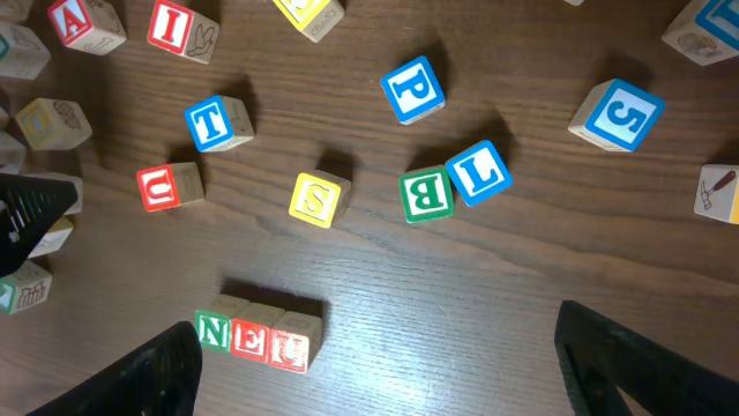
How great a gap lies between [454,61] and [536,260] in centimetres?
14.2

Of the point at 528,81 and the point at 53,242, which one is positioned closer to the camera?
the point at 528,81

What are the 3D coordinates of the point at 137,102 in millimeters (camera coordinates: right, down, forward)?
(-180, -82, 293)

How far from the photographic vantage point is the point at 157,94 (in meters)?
0.289

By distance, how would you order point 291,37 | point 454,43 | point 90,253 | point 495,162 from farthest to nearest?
point 90,253, point 291,37, point 454,43, point 495,162

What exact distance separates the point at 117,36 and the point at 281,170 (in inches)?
6.26

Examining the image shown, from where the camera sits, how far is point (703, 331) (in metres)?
0.236

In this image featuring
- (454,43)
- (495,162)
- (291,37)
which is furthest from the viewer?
(291,37)

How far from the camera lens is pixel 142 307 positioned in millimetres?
325

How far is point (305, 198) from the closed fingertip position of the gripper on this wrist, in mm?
161

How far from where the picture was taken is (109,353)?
1.121 feet

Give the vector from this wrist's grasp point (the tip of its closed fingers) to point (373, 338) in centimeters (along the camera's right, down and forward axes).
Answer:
(0.6, 6.5, 19.0)

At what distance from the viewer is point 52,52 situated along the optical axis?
302 mm

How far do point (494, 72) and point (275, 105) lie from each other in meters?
0.152

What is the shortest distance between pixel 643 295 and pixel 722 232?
0.057m

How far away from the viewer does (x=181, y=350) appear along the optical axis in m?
0.088

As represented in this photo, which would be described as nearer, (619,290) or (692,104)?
(692,104)

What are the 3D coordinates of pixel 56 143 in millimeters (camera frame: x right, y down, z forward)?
(-243, -49, 290)

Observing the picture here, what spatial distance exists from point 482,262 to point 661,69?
0.157 m

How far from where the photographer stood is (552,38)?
0.747 ft

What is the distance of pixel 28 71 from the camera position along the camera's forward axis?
0.300 meters

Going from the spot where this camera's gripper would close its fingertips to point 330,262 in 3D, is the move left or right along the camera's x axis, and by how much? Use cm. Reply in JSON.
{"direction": "left", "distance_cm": 2.6}

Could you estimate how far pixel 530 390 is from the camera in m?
0.266

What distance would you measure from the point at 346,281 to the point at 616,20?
0.240m

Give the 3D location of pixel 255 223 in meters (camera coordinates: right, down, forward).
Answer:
(-0.085, 0.013, 0.289)

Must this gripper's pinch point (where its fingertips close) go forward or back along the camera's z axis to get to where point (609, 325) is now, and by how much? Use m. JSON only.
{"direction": "back", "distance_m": 0.018}

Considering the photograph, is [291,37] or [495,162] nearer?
[495,162]
